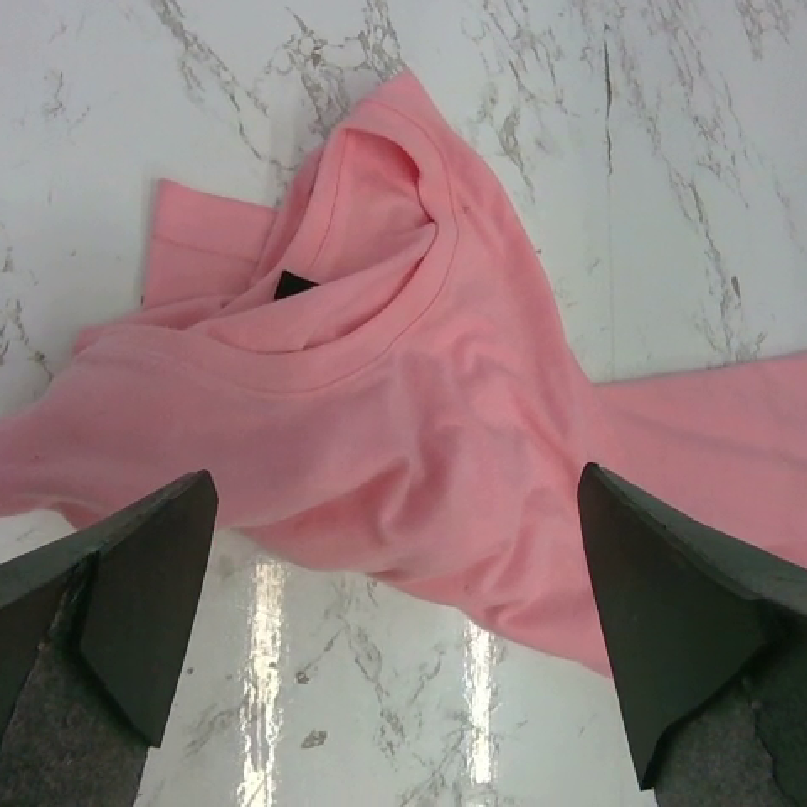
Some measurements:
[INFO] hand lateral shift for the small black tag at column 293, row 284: Left 4.1 centimetres
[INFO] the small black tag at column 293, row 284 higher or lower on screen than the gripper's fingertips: Higher
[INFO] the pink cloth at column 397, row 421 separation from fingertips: 11.4 centimetres
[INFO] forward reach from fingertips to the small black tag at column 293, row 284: 12.5 centimetres
